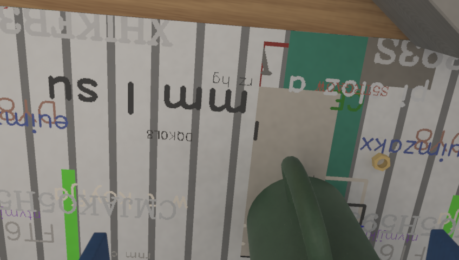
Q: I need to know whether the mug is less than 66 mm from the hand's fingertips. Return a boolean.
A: false
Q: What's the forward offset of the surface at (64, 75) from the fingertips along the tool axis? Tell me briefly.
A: Roughly 140 mm.
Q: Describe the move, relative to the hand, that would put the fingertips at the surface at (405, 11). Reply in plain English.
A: Roughly 74 mm to the right, 56 mm up and 108 mm forward.
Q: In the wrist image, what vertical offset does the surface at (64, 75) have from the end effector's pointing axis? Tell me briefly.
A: Roughly 19 mm up.
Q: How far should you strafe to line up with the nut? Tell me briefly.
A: Maybe 88 mm to the right.
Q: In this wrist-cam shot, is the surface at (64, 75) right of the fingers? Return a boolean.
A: false
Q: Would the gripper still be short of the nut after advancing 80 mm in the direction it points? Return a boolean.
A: true
